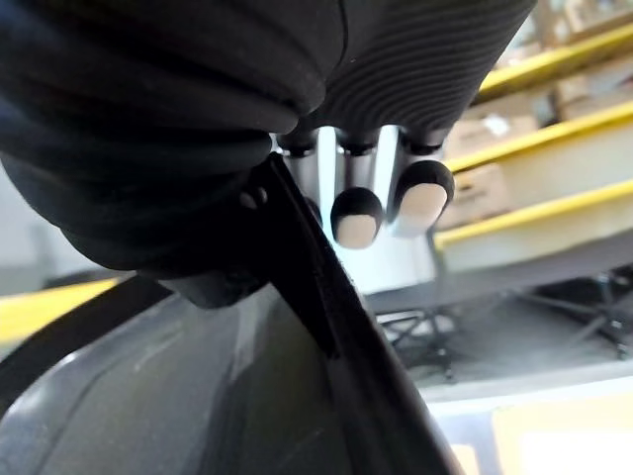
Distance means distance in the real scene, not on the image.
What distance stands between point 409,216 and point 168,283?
0.092 metres

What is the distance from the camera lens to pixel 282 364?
75 mm

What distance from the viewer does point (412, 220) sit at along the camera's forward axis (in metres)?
0.123

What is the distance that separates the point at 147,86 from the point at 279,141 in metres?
0.061

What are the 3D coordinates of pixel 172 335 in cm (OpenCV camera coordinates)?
(-5.4, 3.4, 11.7)

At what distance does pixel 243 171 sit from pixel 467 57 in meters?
0.060

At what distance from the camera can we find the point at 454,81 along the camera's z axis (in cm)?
7.9

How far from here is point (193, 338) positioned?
0.107 meters

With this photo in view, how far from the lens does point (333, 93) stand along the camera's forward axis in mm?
81

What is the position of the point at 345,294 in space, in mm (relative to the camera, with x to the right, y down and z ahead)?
(8, 10, 67)

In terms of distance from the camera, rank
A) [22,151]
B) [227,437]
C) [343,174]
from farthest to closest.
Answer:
[343,174] → [227,437] → [22,151]

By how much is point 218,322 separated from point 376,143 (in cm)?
8.5

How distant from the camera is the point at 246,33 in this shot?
0.147 ft

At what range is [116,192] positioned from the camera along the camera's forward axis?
5.5 cm

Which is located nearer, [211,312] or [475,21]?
[475,21]

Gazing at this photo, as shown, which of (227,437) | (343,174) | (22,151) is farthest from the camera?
(343,174)

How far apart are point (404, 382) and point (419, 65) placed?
0.071 m

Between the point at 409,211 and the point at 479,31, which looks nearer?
the point at 479,31

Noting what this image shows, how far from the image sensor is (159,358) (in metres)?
0.114

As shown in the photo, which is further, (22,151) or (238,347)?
(238,347)

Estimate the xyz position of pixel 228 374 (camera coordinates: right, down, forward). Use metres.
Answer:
(-0.024, 0.037, 0.088)

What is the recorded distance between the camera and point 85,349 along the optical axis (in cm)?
13.9

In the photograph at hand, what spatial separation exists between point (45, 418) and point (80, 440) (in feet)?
0.089
